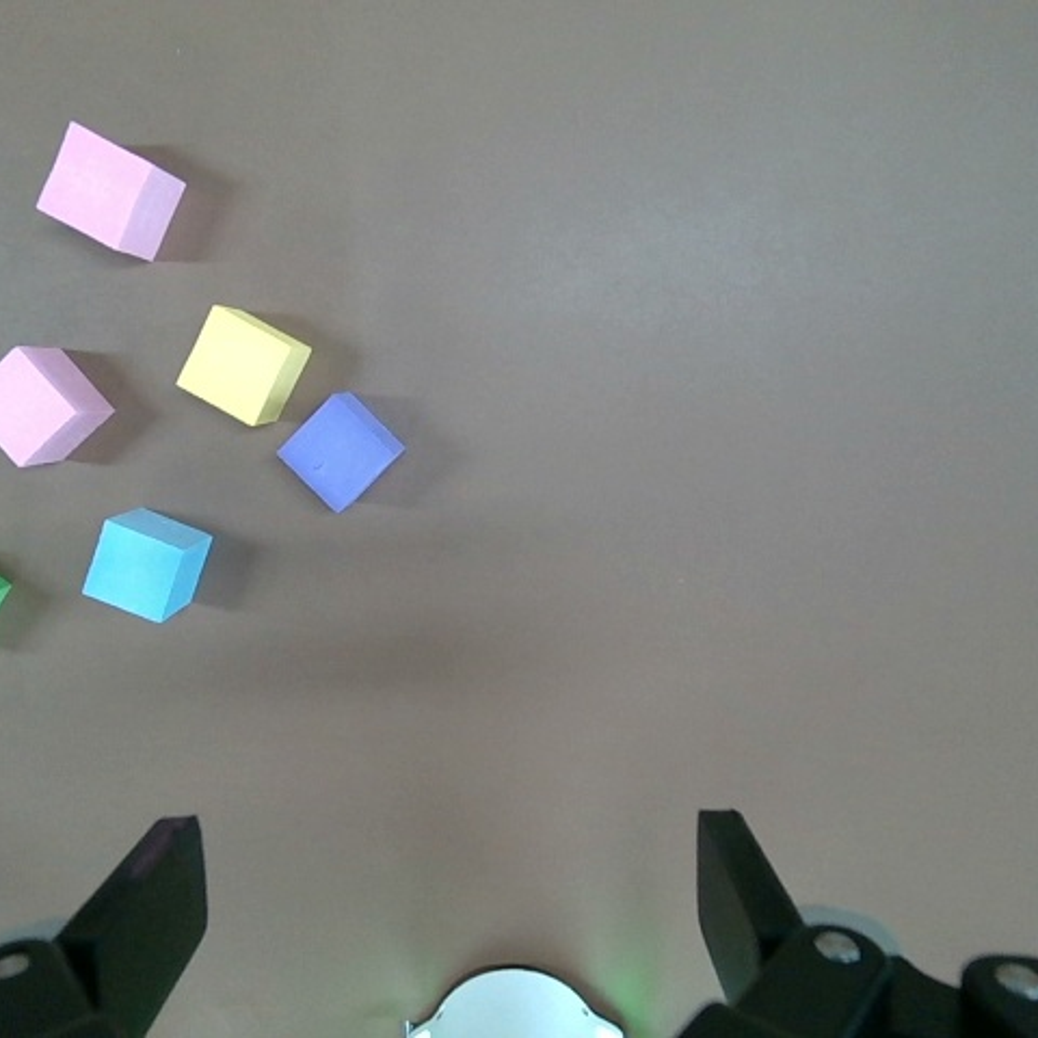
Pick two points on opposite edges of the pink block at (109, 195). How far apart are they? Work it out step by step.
Physical size ~ 6.1 cm
Edge pixels: (89, 234), (131, 153)
Size in pixels = sqrt((131 - 89)**2 + (234 - 153)**2) = 91 px
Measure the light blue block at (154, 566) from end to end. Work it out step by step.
Physical size ~ 7.5 cm
Edge pixels: (98, 545), (197, 583)
Size in pixels = sqrt((197 - 98)**2 + (583 - 545)**2) = 106 px
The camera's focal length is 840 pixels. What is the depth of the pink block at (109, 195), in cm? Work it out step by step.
Depth = focal length * physical size / size in pixels = 840 * 6.1 / 91 = 56.3 cm
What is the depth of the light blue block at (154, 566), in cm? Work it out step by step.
Depth = focal length * physical size / size in pixels = 840 * 7.5 / 106 = 59.4 cm
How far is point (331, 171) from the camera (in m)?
0.607
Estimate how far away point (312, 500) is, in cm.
65.0
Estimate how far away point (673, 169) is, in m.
0.601
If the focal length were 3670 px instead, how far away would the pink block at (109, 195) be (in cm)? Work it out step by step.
Depth = focal length * physical size / size in pixels = 3670 * 6.1 / 91 = 246.0 cm
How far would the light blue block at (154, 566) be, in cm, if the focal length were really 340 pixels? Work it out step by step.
Depth = focal length * physical size / size in pixels = 340 * 7.5 / 106 = 24.1 cm
